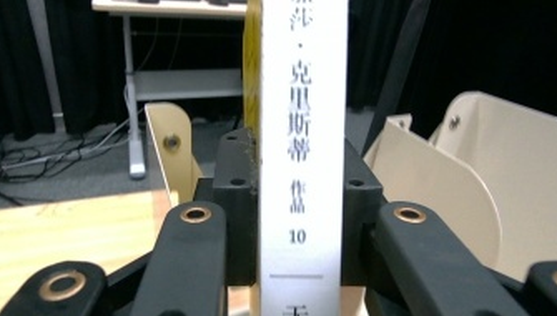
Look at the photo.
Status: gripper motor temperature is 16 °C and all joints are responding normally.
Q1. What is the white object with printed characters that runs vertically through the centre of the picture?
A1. It appears to be a book, seen from its spine.

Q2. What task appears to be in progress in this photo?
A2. The gripper appears to be grasping or handling a book by its spine.

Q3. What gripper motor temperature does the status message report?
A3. The status message reports a gripper motor temperature of 16 °C.

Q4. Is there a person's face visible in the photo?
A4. No, no person's face is visible in the photo.

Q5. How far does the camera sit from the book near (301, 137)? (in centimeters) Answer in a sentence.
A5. Measured from the camera, the book near (301, 137) is 7.5cm away.

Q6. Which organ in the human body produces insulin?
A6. The pancreas produces insulin.

